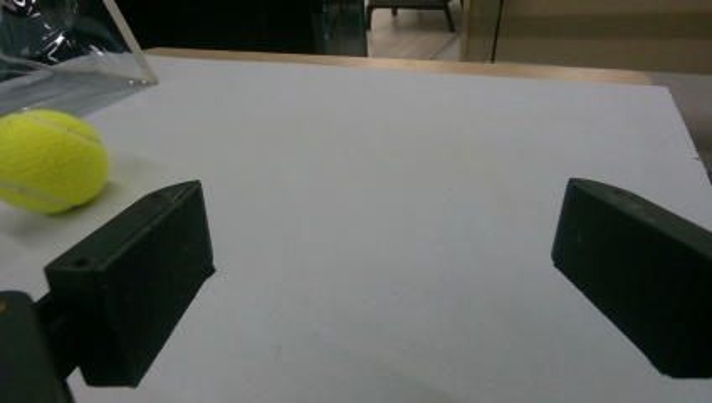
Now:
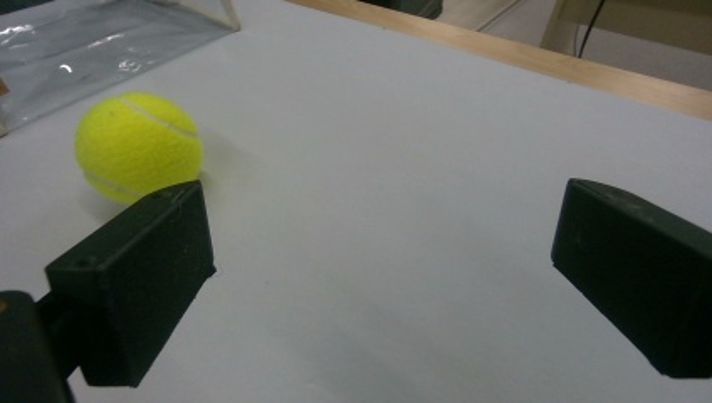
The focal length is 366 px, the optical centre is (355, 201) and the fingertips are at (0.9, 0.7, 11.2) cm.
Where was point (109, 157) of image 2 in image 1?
[8, 157]
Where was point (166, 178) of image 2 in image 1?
[69, 175]
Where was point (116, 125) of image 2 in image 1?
[14, 130]
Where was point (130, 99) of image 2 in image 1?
[28, 112]
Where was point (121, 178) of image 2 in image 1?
[22, 177]
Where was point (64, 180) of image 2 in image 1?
out of view
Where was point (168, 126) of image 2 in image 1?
[67, 131]
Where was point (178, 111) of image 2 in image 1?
[79, 122]
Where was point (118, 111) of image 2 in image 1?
[16, 120]
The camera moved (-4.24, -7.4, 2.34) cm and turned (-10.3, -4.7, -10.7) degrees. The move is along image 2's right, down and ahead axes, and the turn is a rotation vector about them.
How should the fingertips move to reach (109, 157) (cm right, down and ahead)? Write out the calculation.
Match in image 1: (8, 157)
Lens distortion: small
With the camera's turn undone = (8, 157) rotated by (10.3, 4.7, 10.7) degrees = (64, 33)
Shift in y = 33 - 157 = -124 px
Pixels from centre = 33 - 201 = -168 px
Depth = (focal length * move down - pixels from centre * move ahead) / shift = (366 * (-7.4) - (-168) * 2.34) / (-124) = (-2708.4 - (-393.12)) / (-124) = -2315.28 / (-124) = 18.7 cm
Right of the camera = (x - centre x) * depth / focal length = (109 - 355) * 18.7 / 366 = -12.6 cm
Down from the camera = (y - centre y) * depth / focal length = (157 - 201) * 18.7 / 366 = -2.2 cm
From the fingertips = (right, down, depth) - fingertips = (-12.6, -2.2, 18.7) - (0.9, 0.7, 11.2) = (-13.5, -2.9, 7.5) cm
Between the fingers? no
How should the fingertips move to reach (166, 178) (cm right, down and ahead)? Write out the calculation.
Match in image 1: (69, 175)
Lens distortion: small
With the camera's turn undone = (69, 175) rotated by (10.3, 4.7, 10.7) degrees = (119, 61)
Shift in y = 61 - 178 = -117 px
Pixels from centre = 61 - 201 = -140 px
Depth = (focal length * move down - pixels from centre * move ahead) / shift = (366 * (-7.4) - (-140) * 2.34) / (-117) = (-2708.4 - (-327.6)) / (-117) = -2380.8 / (-117) = 20.3 cm
Right of the camera = (x - centre x) * depth / focal length = (166 - 355) * 20.3 / 366 = -10.5 cm
Down from the camera = (y - centre y) * depth / focal length = (178 - 201) * 20.3 / 366 = -1.3 cm
From the fingertips = (right, down, depth) - fingertips = (-10.5, -1.3, 20.3) - (0.9, 0.7, 11.2) = (-11.4, -2.0, 9.1) cm
Between the fingers? no
